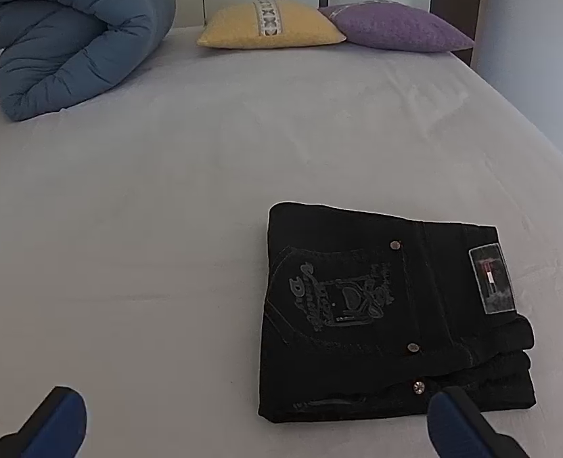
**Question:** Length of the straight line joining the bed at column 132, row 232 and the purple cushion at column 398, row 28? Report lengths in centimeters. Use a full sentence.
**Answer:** The distance of the bed at column 132, row 232 from the purple cushion at column 398, row 28 is about 93.6 cm.

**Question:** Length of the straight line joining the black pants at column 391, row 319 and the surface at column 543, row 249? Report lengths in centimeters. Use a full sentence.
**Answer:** The distance of the black pants at column 391, row 319 from the surface at column 543, row 249 is about 23.1 cm.

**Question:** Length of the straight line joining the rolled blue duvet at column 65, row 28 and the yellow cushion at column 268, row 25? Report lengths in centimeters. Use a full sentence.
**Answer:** The distance of the rolled blue duvet at column 65, row 28 from the yellow cushion at column 268, row 25 is about 53.4 cm.

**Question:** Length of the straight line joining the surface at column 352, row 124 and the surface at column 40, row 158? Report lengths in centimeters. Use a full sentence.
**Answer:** The distance of the surface at column 352, row 124 from the surface at column 40, row 158 is about 53.6 cm.

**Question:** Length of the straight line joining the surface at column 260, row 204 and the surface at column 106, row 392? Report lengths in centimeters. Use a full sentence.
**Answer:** The distance of the surface at column 260, row 204 from the surface at column 106, row 392 is about 28.0 cm.

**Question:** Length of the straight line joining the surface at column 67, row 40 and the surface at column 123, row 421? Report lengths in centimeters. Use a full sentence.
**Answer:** The distance of the surface at column 67, row 40 from the surface at column 123, row 421 is about 87.4 cm.

